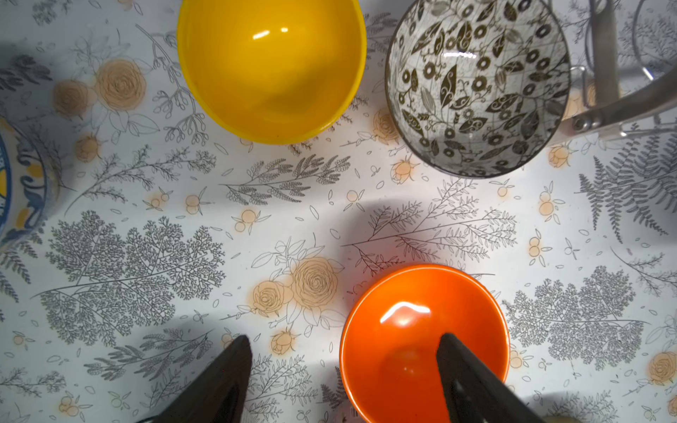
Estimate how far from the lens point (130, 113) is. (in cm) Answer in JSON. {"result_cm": 19.6}
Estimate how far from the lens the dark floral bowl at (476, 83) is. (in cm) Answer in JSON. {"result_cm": 19.2}
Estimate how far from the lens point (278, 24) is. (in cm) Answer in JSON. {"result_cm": 17.3}
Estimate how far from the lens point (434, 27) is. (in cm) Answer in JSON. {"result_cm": 16.9}
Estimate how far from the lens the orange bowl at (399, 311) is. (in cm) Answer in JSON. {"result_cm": 20.6}
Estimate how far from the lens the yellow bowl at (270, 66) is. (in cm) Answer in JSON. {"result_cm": 18.3}
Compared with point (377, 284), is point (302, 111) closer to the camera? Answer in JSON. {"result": false}
